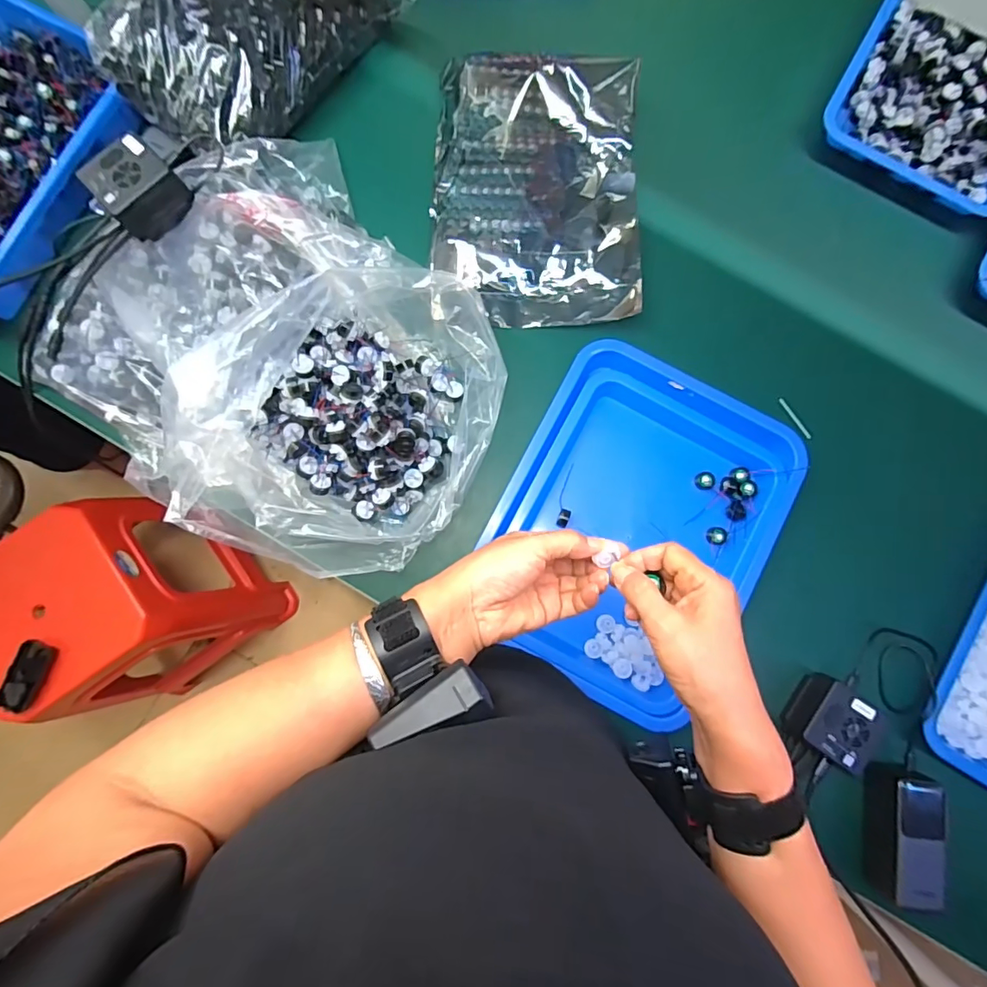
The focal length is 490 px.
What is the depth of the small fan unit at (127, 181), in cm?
52.0
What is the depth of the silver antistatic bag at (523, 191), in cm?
59.7
